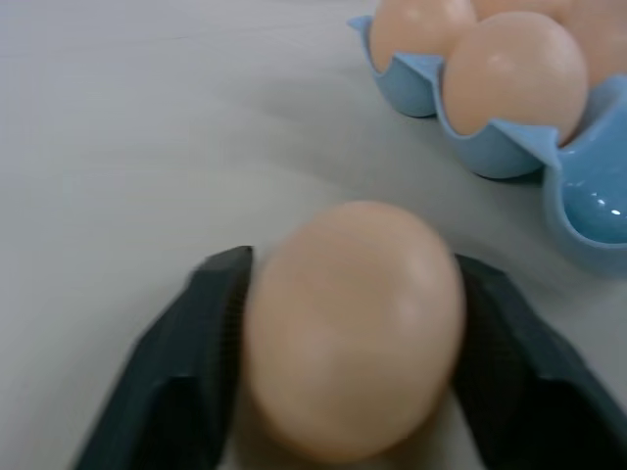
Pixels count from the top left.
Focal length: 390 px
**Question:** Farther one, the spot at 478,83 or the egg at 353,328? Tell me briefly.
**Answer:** Farther: the spot at 478,83

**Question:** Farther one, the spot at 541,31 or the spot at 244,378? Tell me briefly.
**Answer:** Farther: the spot at 541,31

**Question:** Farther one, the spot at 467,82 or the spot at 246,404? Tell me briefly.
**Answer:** Farther: the spot at 467,82

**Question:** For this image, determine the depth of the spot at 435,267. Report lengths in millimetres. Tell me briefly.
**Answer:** It's roughly 73 millimeters from the lens.

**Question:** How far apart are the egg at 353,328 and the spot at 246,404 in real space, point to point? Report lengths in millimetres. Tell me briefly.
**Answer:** They're about 30 millimeters apart.

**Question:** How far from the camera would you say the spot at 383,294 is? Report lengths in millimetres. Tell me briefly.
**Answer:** Looks like 68 millimeters.

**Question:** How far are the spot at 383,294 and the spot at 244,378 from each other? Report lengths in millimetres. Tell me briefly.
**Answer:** 31 millimeters

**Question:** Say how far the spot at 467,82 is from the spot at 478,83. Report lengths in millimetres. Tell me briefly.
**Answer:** Straight line: 3 millimeters.

